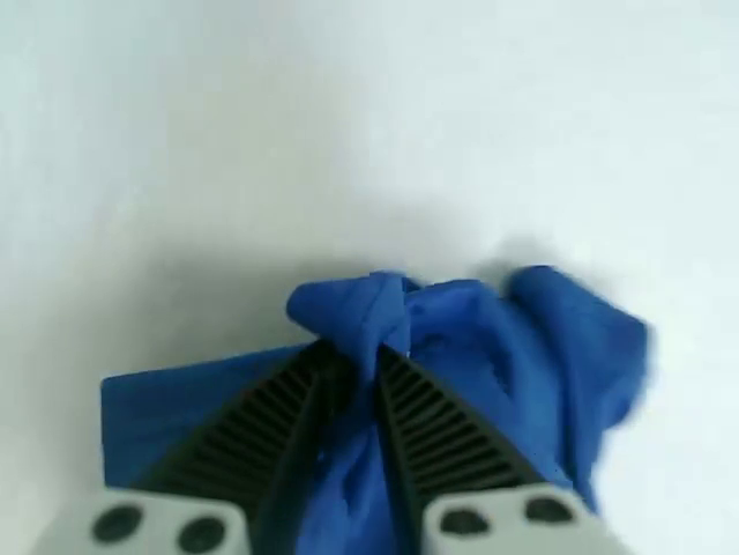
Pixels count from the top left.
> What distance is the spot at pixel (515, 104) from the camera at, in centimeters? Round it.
18 centimeters, roughly.
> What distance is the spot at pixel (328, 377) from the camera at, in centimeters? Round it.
12 centimeters, roughly.
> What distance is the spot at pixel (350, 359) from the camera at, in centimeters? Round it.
13 centimeters, roughly.
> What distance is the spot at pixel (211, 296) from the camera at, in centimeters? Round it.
18 centimeters, roughly.
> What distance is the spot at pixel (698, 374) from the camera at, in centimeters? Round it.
19 centimeters, roughly.
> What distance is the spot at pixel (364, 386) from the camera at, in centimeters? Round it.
13 centimeters, roughly.
